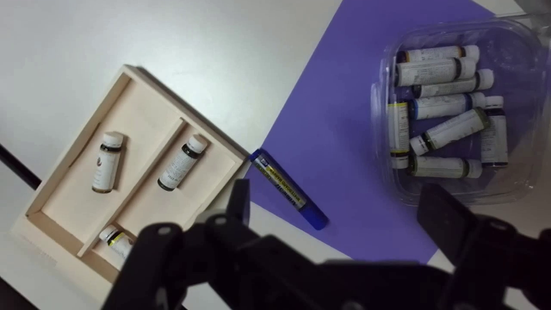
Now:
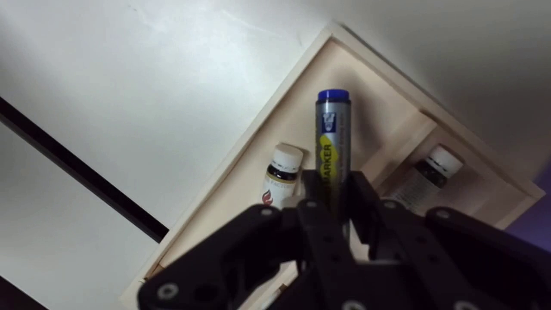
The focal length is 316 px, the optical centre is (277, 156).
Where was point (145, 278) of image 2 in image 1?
[26, 215]
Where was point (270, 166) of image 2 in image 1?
[102, 144]
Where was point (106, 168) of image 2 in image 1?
[12, 145]
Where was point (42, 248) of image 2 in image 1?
out of view
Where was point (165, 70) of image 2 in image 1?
[50, 86]
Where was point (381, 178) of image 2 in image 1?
[163, 153]
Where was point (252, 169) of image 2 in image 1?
[99, 148]
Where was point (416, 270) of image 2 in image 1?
on the gripper
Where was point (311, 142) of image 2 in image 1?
[132, 132]
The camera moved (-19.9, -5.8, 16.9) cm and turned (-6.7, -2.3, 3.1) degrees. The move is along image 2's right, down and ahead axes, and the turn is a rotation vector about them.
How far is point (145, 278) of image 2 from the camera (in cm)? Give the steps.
Match in image 1: (26, 215)
Lens distortion: small
Corrected for the turn = (26, 215) rotated by (6.7, 2.3, -3.1) degrees = (52, 189)
Shift in x = 52 − 145 = -93 px
Pixels from centre = 52 − 277 = -225 px
Depth = (focal length × move right − pixels from centre × move ahead) ÷ shift = (316 × (-19.9) − (-225) × 16.9) ÷ (-93) = (-6288.4 − (-3802.5)) ÷ (-93) = -2485.9 ÷ (-93) = 26.7 cm
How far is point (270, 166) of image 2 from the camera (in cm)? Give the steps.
Match in image 1: (102, 144)
Lens distortion: small
Corrected for the turn = (102, 144) rotated by (6.7, 2.3, -3.1) degrees = (115, 116)
Shift in x = 115 − 270 = -155 px
Pixels from centre = 115 − 277 = -162 px
Depth = (focal length × move right − pixels from centre × move ahead) ÷ shift = (316 × (-19.9) − (-162) × 16.9) ÷ (-155) = (-6288.4 − (-2737.8)) ÷ (-155) = -3550.6 ÷ (-155) = 22.9 cm
